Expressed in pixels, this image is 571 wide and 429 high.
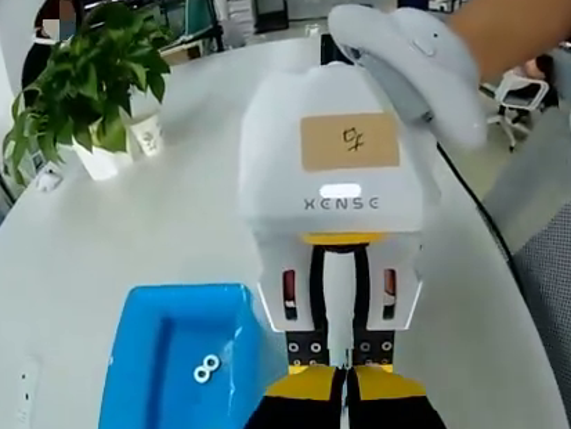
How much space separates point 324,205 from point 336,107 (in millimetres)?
27

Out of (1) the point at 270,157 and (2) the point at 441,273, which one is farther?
(2) the point at 441,273

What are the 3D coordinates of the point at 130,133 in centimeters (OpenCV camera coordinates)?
(-31.2, -16.1, 50.7)

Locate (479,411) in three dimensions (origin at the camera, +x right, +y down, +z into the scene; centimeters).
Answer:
(13.9, 15.0, 14.7)

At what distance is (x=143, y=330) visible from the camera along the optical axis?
0.770 ft

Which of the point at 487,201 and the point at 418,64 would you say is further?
the point at 487,201

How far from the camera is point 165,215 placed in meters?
0.398

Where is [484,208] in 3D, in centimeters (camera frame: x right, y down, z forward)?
(24.4, -1.2, 30.1)

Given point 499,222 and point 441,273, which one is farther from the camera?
point 499,222

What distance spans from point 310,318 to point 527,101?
83.14 inches

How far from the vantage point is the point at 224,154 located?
0.492 metres

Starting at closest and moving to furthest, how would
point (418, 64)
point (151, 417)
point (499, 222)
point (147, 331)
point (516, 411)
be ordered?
point (418, 64) → point (516, 411) → point (151, 417) → point (147, 331) → point (499, 222)

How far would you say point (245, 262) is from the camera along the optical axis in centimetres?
30.8

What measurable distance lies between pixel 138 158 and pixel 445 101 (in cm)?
62.2

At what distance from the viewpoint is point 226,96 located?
0.757 meters

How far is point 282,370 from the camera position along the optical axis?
0.700ft

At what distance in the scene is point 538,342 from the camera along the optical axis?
0.167 m

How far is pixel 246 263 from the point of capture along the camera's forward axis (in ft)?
1.000

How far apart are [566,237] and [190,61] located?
1772 millimetres

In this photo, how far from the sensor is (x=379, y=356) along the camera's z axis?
140 mm

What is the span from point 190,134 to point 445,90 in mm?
598

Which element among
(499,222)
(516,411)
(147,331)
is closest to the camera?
(516,411)

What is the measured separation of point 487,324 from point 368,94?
0.770ft
